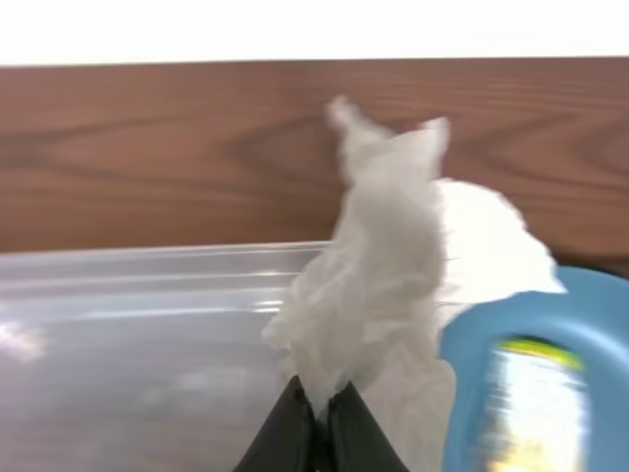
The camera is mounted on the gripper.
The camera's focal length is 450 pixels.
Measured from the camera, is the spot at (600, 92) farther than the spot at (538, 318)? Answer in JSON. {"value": true}
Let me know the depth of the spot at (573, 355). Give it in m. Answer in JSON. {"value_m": 0.300}
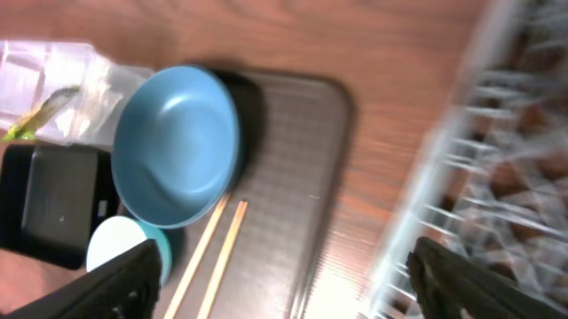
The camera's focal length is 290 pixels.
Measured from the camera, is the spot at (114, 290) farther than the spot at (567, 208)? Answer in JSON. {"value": false}
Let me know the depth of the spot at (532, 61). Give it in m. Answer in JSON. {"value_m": 0.245}
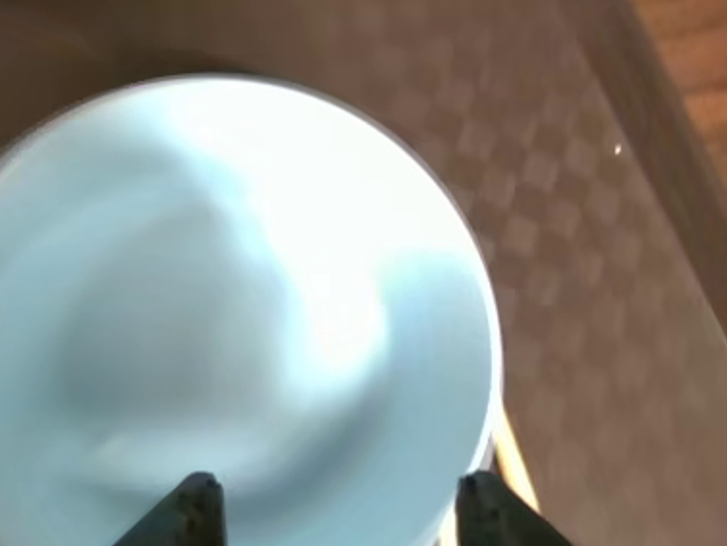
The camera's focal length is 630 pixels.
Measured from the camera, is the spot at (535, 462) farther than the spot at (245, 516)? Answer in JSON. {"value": true}
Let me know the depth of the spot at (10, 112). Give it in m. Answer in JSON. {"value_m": 0.175}
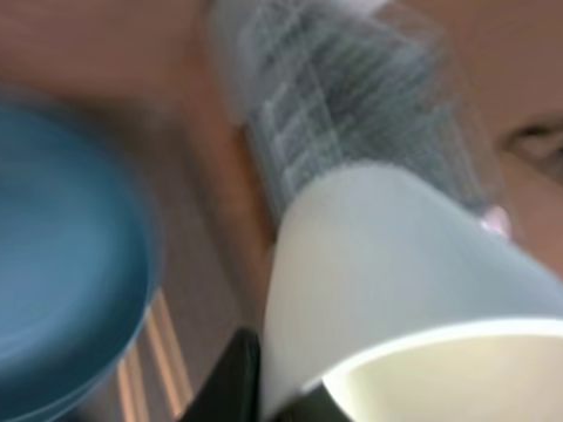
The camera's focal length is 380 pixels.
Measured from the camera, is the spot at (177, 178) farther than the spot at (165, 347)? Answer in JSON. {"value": true}
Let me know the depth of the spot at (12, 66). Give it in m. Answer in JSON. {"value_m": 0.297}
